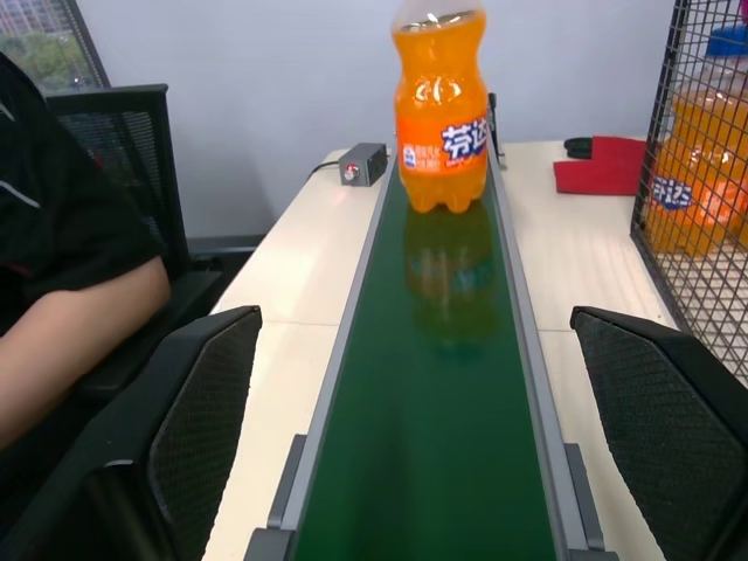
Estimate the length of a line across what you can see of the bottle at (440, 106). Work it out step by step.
Physical span ≈ 5.9 cm
Opposite edges: (395, 107), (487, 105)
Span in pixels = √((487 − 395)² + (107 − 105)²) = 92 px
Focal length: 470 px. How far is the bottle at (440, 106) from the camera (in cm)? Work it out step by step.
Distance from the camera = focal length × physical span / span in pixels = 470 × 5.9 / 92 = 30.1 cm
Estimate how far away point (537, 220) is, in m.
0.44
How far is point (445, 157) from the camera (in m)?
0.30
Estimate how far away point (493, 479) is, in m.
0.15
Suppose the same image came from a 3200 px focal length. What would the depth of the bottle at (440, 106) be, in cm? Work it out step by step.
Distance from the camera = focal length × physical span / span in pixels = 3200 × 5.9 / 92 = 205.2 cm
